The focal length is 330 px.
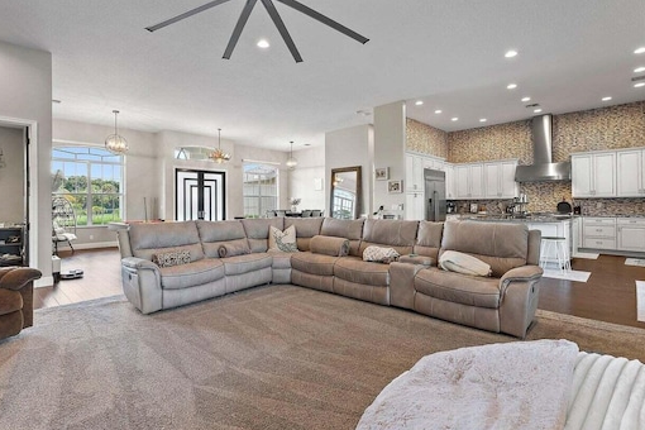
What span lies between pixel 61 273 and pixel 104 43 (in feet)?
12.3

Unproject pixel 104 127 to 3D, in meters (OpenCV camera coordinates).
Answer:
(-5.87, -2.37, 8.64)

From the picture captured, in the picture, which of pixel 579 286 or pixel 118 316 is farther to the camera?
pixel 579 286

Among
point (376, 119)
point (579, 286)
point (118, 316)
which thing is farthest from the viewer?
point (376, 119)

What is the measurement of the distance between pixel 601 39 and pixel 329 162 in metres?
6.03

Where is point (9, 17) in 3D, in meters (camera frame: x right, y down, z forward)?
(-3.51, -2.22, 3.52)

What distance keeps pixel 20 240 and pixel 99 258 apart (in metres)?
2.55

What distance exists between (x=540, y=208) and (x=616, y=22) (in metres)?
5.68

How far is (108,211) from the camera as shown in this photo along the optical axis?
9.04 m

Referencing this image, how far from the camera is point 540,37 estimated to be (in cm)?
413

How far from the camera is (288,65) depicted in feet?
16.1

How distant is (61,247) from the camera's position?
843 cm

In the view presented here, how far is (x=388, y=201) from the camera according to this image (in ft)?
23.5

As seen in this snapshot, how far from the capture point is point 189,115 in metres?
7.61

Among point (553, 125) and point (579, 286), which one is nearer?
point (579, 286)

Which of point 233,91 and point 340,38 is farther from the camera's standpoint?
point 233,91

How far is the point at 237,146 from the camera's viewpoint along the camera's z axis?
36.3 ft

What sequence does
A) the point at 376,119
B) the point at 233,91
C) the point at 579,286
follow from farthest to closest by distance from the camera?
the point at 376,119, the point at 233,91, the point at 579,286

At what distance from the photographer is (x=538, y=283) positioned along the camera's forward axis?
128 inches

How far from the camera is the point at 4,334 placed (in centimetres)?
282

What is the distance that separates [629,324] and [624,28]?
3.39 m

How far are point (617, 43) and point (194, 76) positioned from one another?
19.6ft

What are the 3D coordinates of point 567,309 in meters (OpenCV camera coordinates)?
(2.75, 1.05, 3.87)
